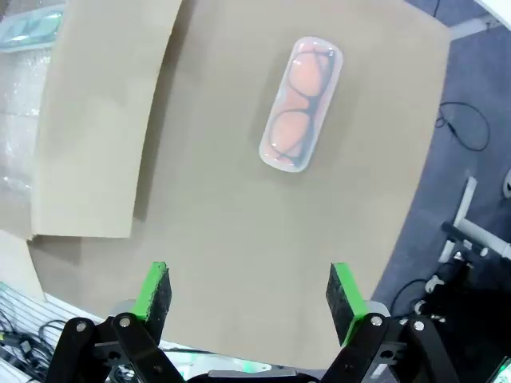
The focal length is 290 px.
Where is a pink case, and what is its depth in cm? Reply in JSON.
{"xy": [302, 104], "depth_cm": 33.5}
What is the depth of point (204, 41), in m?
0.315
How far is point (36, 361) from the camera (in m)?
0.636
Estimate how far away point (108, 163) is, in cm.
29.8
